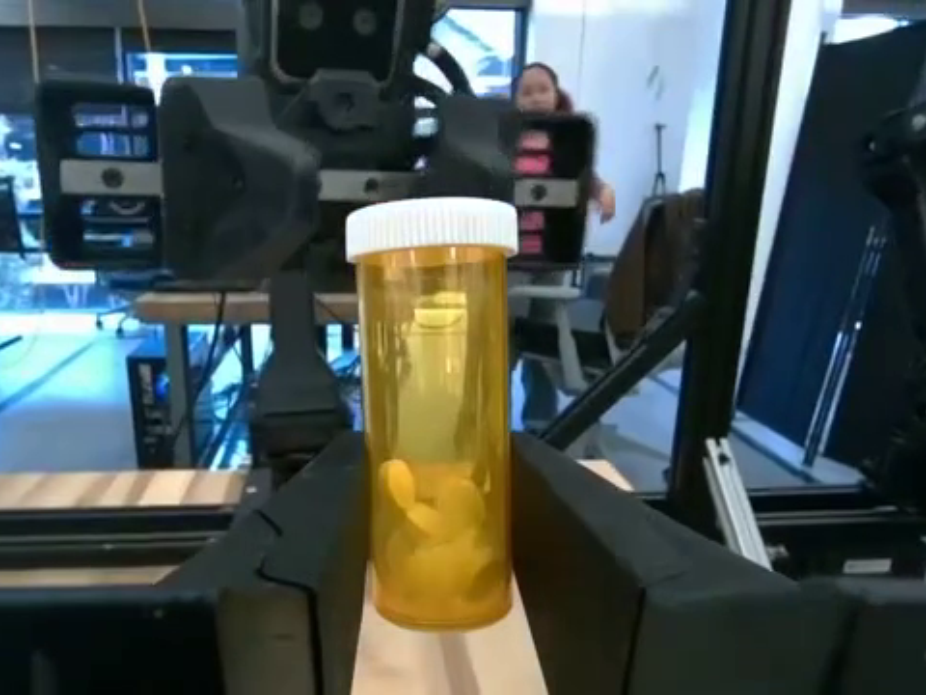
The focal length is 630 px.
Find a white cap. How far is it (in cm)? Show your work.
Pixel: (413, 222)
Opposite edges: (345, 230), (515, 225)
Size in the image = √((515 − 345)² + (230 − 225)²) = 170 px
Real size ≈ 2.6 cm
Distance = focal length × real size ÷ size in the image = 630 × 2.6 ÷ 170 = 9.6 cm
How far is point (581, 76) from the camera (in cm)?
401.7
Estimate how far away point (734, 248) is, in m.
0.51
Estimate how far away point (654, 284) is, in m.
2.20
